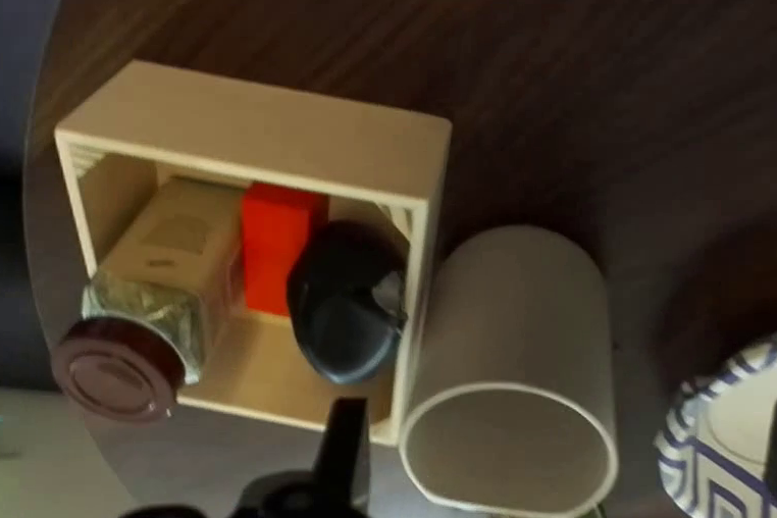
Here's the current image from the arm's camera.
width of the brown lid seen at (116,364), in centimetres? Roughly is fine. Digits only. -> 4
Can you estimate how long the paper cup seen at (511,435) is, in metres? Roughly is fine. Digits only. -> 0.12
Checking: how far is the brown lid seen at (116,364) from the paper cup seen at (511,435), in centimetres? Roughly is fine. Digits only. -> 16
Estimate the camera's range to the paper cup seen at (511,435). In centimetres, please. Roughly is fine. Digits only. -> 32
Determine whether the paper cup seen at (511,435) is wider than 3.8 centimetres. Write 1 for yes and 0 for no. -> 1
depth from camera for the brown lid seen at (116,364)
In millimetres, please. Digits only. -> 260
